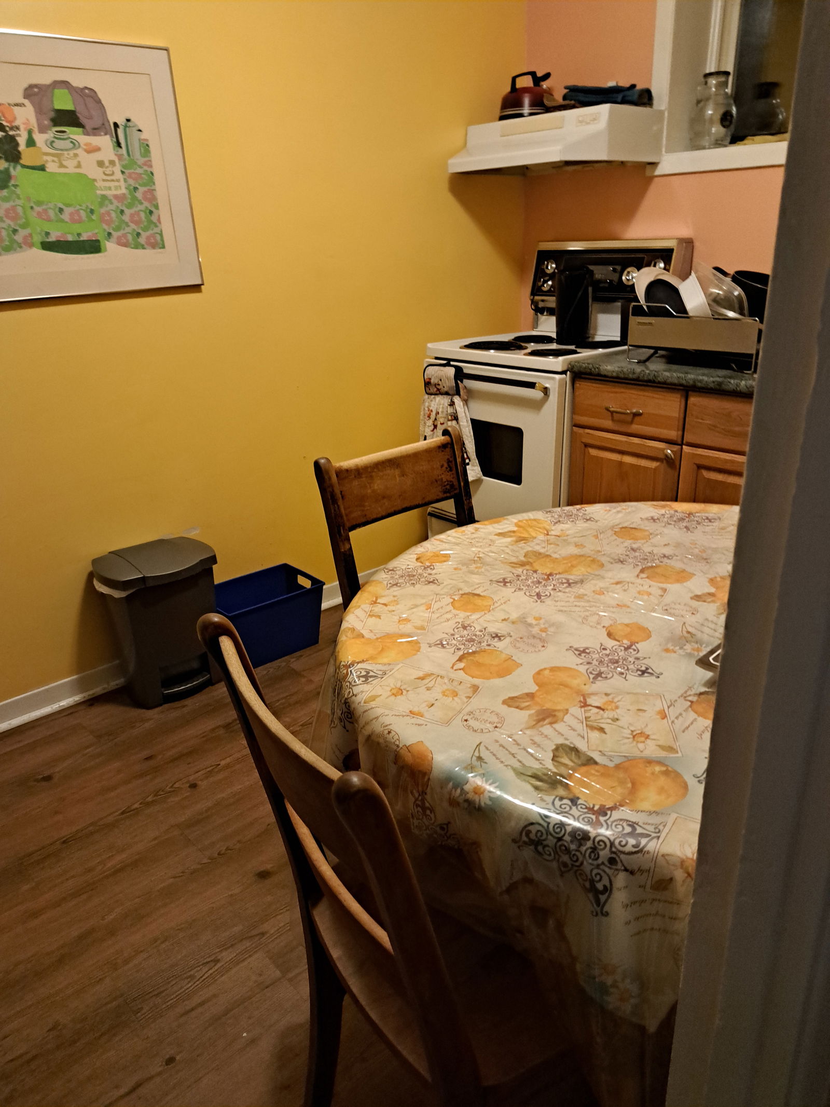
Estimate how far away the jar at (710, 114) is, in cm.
232.1
